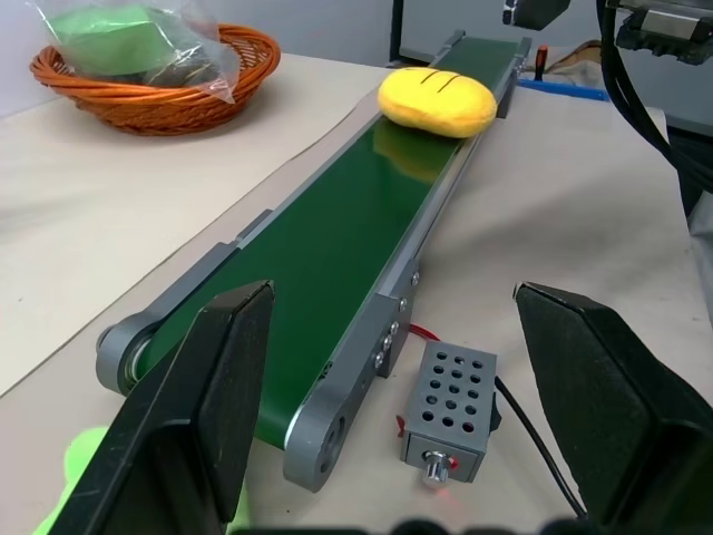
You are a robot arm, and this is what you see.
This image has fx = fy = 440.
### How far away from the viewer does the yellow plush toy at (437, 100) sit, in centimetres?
34.9 cm from the camera.

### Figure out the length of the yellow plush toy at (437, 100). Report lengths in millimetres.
Probably 99 mm.

